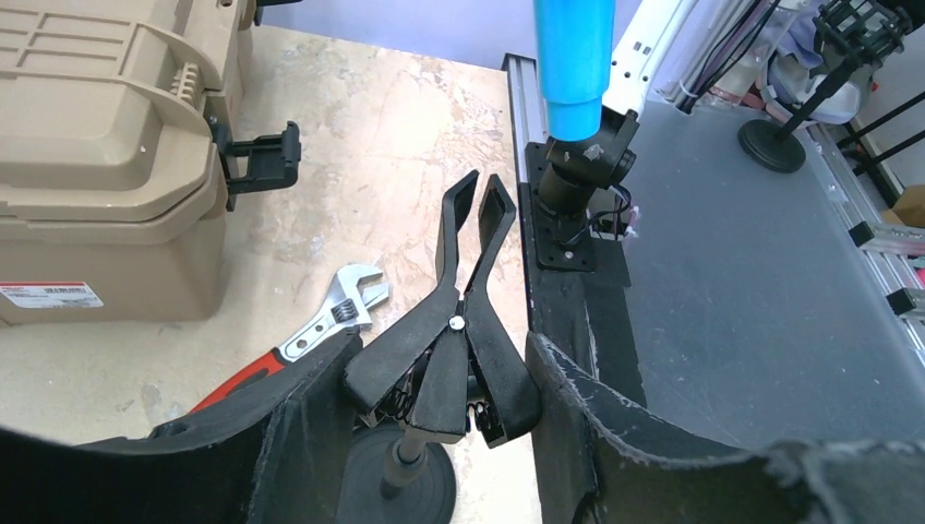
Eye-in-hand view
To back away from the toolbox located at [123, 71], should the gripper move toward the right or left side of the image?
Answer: right
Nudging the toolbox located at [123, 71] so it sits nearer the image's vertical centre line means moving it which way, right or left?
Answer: right
